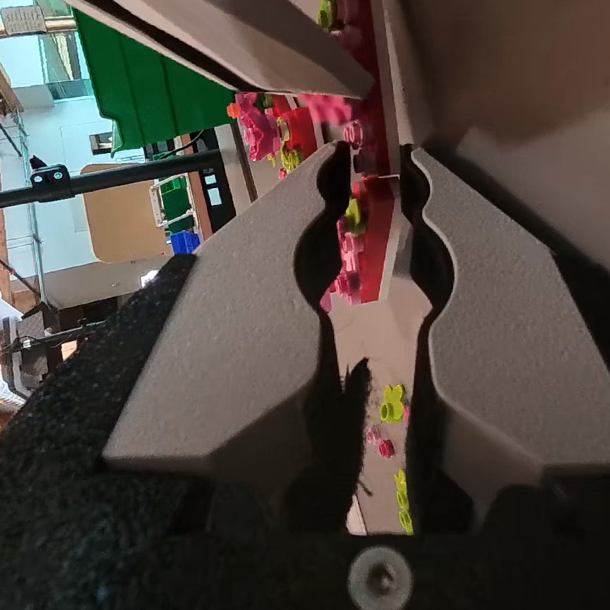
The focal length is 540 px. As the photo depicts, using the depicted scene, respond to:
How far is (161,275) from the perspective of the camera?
0.095 metres

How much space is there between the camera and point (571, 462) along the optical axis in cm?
6.4

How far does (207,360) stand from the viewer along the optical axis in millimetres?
81

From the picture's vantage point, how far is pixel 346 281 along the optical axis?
16.2cm

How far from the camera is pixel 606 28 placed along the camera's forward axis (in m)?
0.070

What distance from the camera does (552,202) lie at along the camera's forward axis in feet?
0.312

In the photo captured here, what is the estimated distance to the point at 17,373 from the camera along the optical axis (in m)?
1.648

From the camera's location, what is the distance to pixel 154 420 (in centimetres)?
7.5

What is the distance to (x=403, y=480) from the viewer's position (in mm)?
231
